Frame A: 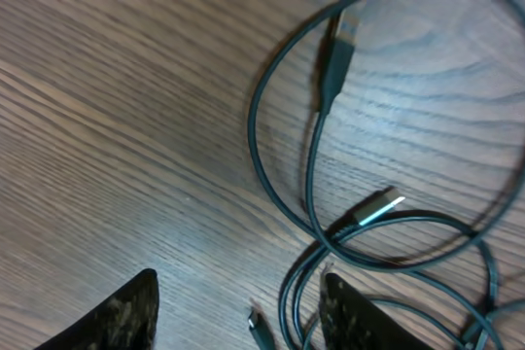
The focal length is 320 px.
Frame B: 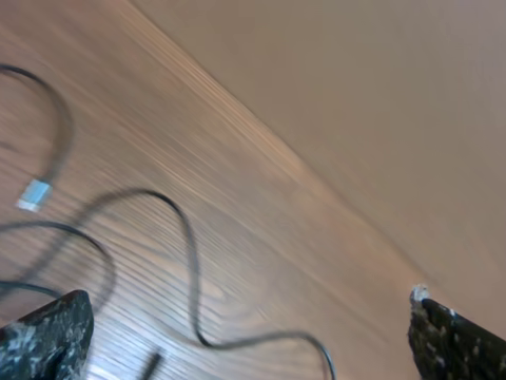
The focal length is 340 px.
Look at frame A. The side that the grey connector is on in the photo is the right.
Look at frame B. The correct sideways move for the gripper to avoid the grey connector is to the right.
